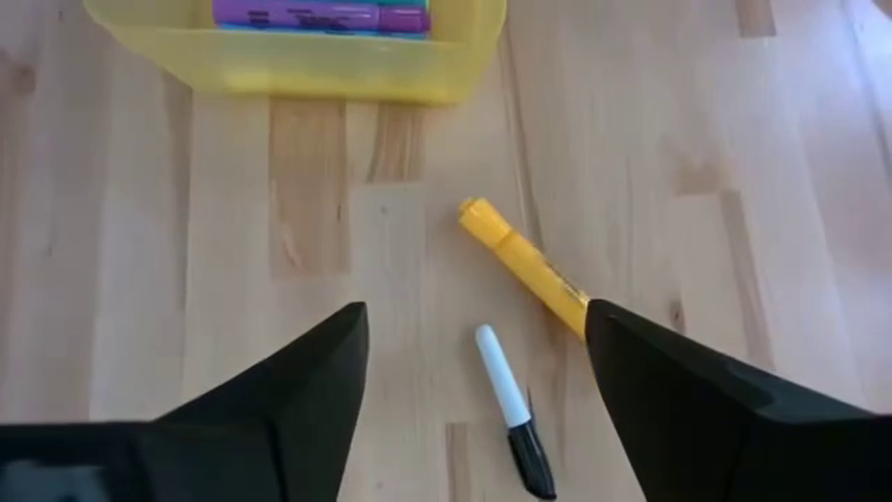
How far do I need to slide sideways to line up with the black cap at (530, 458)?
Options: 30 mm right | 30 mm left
30 mm right
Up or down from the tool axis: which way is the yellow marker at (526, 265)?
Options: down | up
down
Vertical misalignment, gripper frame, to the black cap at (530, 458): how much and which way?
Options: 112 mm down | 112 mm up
112 mm down
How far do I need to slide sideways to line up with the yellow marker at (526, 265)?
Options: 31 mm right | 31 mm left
31 mm right
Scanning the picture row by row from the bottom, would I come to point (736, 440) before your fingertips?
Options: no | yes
yes
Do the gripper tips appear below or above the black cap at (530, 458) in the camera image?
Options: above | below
above
